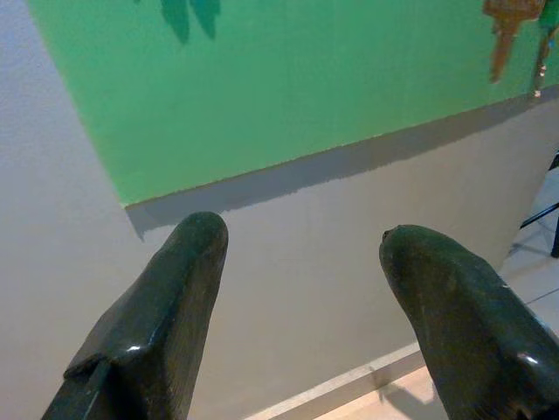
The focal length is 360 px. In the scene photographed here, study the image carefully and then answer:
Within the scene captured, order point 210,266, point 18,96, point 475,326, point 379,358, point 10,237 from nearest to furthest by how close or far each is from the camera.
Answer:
point 475,326
point 210,266
point 18,96
point 10,237
point 379,358

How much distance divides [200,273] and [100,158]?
0.245m

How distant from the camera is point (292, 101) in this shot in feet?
1.008

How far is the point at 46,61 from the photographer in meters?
0.236

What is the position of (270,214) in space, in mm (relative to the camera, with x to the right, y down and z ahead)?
(-16, 1, 392)

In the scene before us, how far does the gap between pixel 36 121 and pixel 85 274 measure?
0.157 meters

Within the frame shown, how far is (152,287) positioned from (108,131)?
243 mm

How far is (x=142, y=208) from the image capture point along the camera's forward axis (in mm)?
328

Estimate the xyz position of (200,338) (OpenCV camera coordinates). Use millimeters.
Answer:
(-20, 29, 83)

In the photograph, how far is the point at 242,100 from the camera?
290 mm

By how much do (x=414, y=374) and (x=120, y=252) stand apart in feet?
2.399

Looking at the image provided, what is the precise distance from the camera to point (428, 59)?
1.107 ft

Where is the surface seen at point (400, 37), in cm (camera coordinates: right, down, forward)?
(10.2, -15.7, 31.2)

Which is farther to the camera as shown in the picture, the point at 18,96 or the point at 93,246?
the point at 93,246

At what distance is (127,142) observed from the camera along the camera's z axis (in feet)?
0.911

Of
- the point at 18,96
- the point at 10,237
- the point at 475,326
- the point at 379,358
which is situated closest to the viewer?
the point at 475,326

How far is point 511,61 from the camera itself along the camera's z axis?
38.3cm

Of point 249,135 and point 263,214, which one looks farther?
point 263,214

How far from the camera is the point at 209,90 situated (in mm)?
276

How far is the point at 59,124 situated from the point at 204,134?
0.348 ft

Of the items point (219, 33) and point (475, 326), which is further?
point (219, 33)

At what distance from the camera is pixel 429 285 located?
8.0 centimetres

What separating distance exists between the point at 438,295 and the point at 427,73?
330mm
